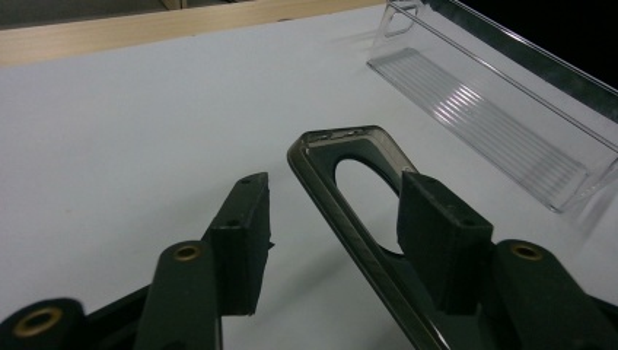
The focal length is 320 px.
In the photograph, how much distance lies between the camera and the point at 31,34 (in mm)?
320

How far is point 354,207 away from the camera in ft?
0.790

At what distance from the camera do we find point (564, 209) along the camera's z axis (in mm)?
277

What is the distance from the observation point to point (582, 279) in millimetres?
241

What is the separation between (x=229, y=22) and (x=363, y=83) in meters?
0.198

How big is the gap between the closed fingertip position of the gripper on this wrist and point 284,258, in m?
0.106

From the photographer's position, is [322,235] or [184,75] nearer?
[322,235]

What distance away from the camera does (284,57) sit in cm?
35.0

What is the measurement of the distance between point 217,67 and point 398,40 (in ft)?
0.646

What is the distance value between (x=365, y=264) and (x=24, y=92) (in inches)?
11.62

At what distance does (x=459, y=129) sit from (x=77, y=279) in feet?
1.108

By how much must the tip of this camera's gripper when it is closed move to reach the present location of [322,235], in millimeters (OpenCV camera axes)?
(0, 36, 108)

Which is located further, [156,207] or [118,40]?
[118,40]

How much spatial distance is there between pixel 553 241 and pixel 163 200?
306 mm

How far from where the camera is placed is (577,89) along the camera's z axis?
29.8 centimetres

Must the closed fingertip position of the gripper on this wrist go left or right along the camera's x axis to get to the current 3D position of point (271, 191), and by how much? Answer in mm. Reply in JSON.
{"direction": "left", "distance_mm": 37}

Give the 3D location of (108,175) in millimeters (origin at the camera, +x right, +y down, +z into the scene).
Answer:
(-137, 1, 216)

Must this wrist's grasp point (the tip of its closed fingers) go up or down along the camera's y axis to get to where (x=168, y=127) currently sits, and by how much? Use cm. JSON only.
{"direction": "up", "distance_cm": 4.5}

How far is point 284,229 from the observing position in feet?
0.712

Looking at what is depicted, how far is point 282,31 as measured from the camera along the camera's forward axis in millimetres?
385

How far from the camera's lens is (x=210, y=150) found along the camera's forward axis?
24.7 centimetres

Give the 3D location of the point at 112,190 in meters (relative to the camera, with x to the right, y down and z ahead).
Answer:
(-0.130, 0.010, 0.210)

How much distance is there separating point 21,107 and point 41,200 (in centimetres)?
9.4

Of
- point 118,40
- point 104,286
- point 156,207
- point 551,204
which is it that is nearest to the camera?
point 104,286

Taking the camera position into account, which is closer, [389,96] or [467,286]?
[467,286]

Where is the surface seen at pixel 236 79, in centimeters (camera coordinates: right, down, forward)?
(-6.9, -9.4, 30.9)

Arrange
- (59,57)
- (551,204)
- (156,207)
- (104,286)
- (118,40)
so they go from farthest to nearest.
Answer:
(118,40) → (59,57) → (551,204) → (156,207) → (104,286)
